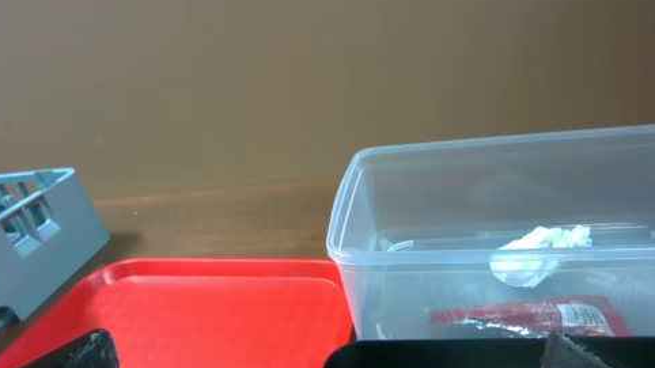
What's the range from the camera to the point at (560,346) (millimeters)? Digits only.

87

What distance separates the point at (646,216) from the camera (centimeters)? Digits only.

40.4

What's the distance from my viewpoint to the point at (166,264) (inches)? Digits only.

18.6

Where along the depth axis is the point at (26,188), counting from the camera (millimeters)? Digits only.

563

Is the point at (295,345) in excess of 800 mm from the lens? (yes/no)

no

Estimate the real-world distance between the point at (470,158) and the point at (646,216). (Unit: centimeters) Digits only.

17.2

